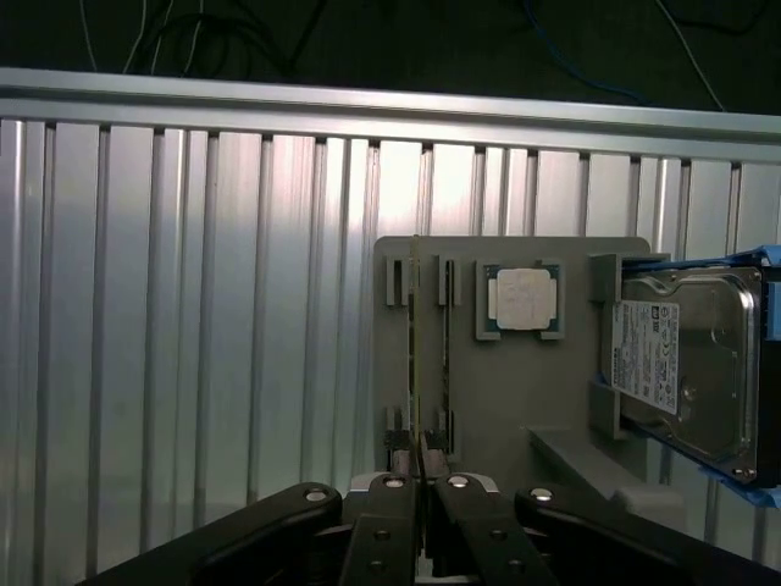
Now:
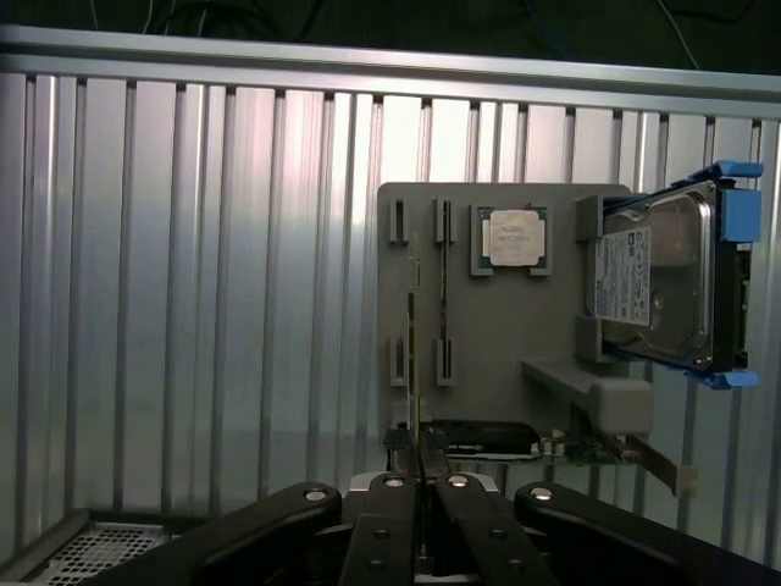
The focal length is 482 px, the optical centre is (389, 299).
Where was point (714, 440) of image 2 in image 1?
[740, 512]
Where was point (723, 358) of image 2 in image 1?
[769, 473]
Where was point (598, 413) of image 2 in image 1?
hidden
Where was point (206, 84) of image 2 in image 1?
[187, 129]
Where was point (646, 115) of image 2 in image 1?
[666, 160]
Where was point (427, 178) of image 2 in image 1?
[428, 228]
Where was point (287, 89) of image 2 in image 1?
[275, 134]
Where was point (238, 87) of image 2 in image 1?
[221, 131]
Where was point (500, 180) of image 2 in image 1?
[508, 229]
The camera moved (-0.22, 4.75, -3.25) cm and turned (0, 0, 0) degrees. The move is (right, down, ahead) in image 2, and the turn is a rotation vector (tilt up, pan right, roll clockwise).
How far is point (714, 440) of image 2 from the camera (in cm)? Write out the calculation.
In image 1: (740, 512)
Lens distortion: small
Corrected for the turn = (740, 512) rotated by (0, 0, 0) degrees = (740, 512)
Parallax in y = 512 - 440 = 72 px
Pixels from centre = 512 - 299 = 213 px
Depth = (focal length * move down - pixels from centre * move ahead) / parallax = (482 * 4.75 - 213 * (-3.25)) / 72 = (2289.5 - (-692.25)) / 72 = 2981.75 / 72 = 41.4 cm
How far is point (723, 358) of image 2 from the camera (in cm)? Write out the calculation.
In image 1: (769, 473)
Lens distortion: small
Corrected for the turn = (769, 473) rotated by (0, 0, 0) degrees = (769, 473)
Parallax in y = 473 - 358 = 115 px
Pixels from centre = 473 - 299 = 174 px
Depth = (focal length * move down - pixels from centre * move ahead) / parallax = (482 * 4.75 - 174 * (-3.25)) / 115 = (2289.5 - (-565.5)) / 115 = 2855 / 115 = 24.8 cm
